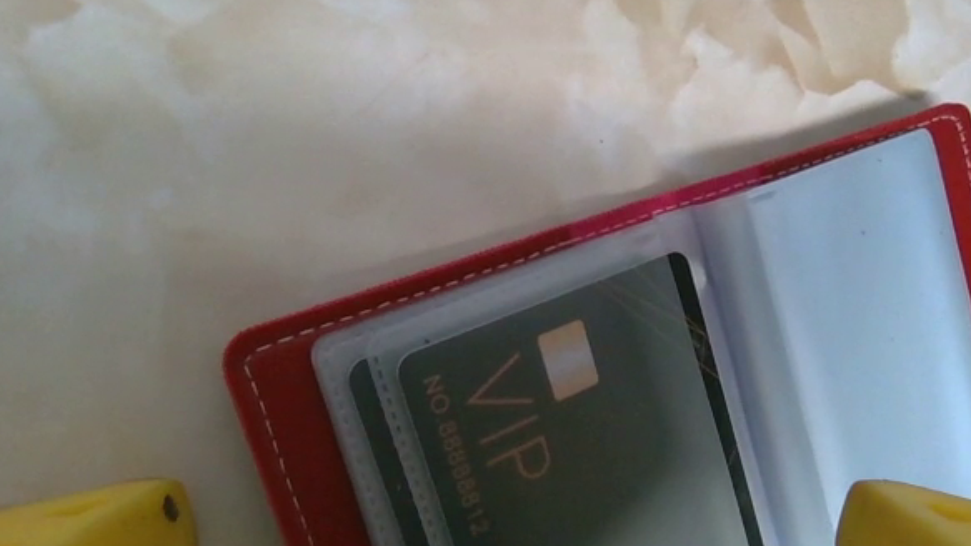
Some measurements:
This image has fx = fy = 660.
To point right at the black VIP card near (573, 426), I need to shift 0.009 m to the right and 0.005 m up.
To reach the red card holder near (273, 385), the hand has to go left.
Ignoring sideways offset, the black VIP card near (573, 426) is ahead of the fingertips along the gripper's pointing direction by 0.013 m.
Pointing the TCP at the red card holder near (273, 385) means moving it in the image up.
